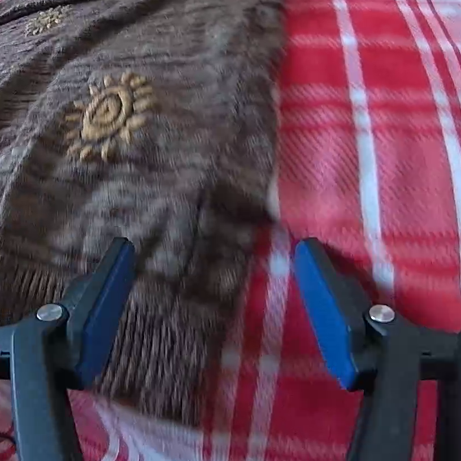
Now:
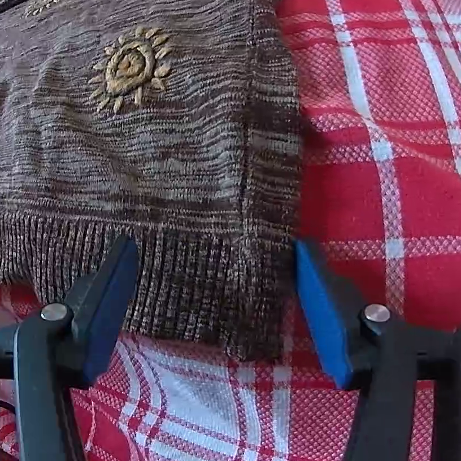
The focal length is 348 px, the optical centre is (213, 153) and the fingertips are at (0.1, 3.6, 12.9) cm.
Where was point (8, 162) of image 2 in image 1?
out of view
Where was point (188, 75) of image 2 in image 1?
[160, 136]
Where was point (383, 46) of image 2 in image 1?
[404, 137]
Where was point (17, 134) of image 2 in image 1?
out of view
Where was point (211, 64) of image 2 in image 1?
[186, 130]
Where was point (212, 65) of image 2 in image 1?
[186, 131]
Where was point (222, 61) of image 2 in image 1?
[198, 128]
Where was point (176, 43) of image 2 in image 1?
[158, 98]
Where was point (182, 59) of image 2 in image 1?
[159, 116]
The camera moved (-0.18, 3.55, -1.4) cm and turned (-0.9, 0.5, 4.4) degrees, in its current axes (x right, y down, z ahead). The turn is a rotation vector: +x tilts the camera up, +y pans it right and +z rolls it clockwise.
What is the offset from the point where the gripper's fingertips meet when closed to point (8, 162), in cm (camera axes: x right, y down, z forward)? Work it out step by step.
Same point in image 1: out of view, so can't triangulate
Depth by eye ≈ 17.4 cm
Right of the camera ≈ -11.8 cm
Down from the camera ≈ 0.5 cm
Offset = (right, down, depth) − fingertips = (-11.8, 0.5, 17.4) − (0.1, 3.6, 12.9) = (-11.9, -3.1, 4.5) cm
If I closed now, would that point be between the fingertips? no
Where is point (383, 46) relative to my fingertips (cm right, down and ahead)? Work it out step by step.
Same point in image 1: (404, 137)
Lens distortion: too large to triangulate
Depth by eye ≈ 14.4 cm
Right of the camera ≈ 8.0 cm
Down from the camera ≈ -5.0 cm
Offset = (right, down, depth) − fingertips = (8.0, -5.0, 14.4) − (0.1, 3.6, 12.9) = (7.9, -8.6, 1.5) cm
If I closed now, would that point be between the fingertips? no
